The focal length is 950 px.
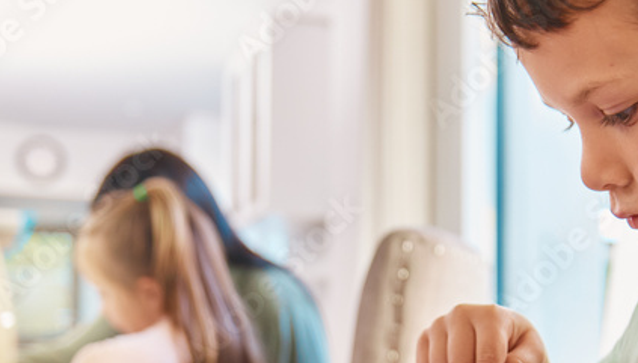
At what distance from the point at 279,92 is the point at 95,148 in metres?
3.65

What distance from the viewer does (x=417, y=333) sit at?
1.61 meters

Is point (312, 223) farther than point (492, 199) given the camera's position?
Yes

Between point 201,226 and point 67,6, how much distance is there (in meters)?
2.38

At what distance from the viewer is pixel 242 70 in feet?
16.4

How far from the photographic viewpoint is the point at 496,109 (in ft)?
9.07

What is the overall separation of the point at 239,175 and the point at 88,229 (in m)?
2.46

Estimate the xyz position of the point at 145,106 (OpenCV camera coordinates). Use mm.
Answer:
(-1154, -504, 6562)

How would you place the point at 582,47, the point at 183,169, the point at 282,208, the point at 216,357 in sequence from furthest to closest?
the point at 282,208, the point at 183,169, the point at 216,357, the point at 582,47

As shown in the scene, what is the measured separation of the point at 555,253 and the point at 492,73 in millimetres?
682

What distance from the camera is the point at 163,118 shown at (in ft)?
22.9

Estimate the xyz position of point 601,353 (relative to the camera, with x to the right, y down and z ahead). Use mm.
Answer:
(591, 361, 1938)

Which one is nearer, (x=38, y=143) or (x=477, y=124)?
(x=477, y=124)

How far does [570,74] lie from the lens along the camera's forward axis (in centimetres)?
66

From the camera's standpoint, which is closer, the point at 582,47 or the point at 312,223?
the point at 582,47

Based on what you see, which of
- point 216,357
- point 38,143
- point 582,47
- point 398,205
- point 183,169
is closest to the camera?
point 582,47

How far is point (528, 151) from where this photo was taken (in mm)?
2505

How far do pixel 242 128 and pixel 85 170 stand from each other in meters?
2.96

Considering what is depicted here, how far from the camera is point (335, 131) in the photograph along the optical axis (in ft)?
14.0

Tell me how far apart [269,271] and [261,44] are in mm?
2351

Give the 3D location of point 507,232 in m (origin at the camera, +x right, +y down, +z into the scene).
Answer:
(0.54, 0.15, 2.66)

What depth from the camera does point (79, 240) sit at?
2.58 meters

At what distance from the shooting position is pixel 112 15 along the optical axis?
4.50 m
